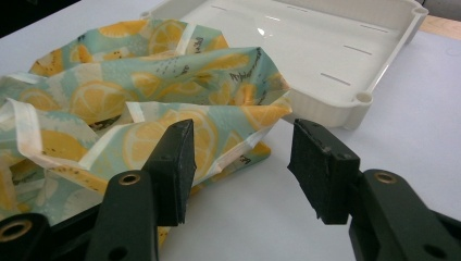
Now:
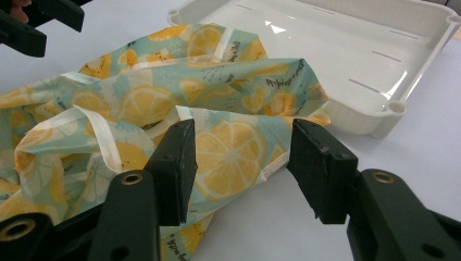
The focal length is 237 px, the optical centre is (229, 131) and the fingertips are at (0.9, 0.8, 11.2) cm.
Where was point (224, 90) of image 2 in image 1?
[189, 87]
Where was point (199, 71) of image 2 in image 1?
[152, 63]
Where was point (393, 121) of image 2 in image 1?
[361, 111]
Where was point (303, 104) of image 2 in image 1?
[265, 95]
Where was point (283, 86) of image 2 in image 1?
[245, 78]
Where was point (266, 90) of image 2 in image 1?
[232, 85]
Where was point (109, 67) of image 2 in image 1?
[61, 65]
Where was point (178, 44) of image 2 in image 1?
[139, 41]
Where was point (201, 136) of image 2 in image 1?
[145, 124]
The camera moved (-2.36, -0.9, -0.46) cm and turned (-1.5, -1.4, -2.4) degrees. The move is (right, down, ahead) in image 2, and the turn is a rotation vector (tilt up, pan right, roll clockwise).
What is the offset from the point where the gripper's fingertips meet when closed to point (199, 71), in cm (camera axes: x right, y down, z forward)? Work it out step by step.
Match in image 1: (152, 63)
Lens distortion: small
Without the rotation = (152, 63) rotated by (1.5, 1.4, 2.4) degrees = (161, 54)
Parallax in x = 161 - 199 = -38 px
Pixels from centre = 161 - 229 = -68 px
Depth = (focal length * move right - pixels from centre * move ahead) / parallax = (237 * (-2.36) - (-68) * (-0.46)) / (-38) = (-559.32 - 31.28) / (-38) = -590.6 / (-38) = 15.5 cm
Right of the camera = (x - centre x) * depth / focal length = (199 - 229) * 15.5 / 237 = -2.0 cm
Down from the camera = (y - centre y) * depth / focal length = (71 - 131) * 15.5 / 237 = -3.9 cm
From the fingertips = (right, down, depth) - fingertips = (-2.0, -3.9, 15.5) - (0.9, 0.8, 11.2) = (-2.9, -4.7, 4.3) cm
Between the fingers? no
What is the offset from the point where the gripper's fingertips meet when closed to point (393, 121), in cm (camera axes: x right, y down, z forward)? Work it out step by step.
Match in image 1: (361, 111)
Lens distortion: small
Without the rotation = (361, 111) rotated by (1.5, 1.4, 2.4) degrees = (370, 110)
Parallax in x = 370 - 393 = -23 px
Pixels from centre = 370 - 229 = 141 px
Depth = (focal length * move right - pixels from centre * move ahead) / parallax = (237 * (-2.36) - 141 * (-0.46)) / (-23) = (-559.32 - (-64.86)) / (-23) = -494.46 / (-23) = 21.5 cm
Right of the camera = (x - centre x) * depth / focal length = (393 - 229) * 21.5 / 237 = 14.9 cm
Down from the camera = (y - centre y) * depth / focal length = (121 - 131) * 21.5 / 237 = -0.9 cm
From the fingertips = (right, down, depth) - fingertips = (14.9, -0.9, 21.5) - (0.9, 0.8, 11.2) = (14.0, -1.7, 10.3) cm
Between the fingers? no
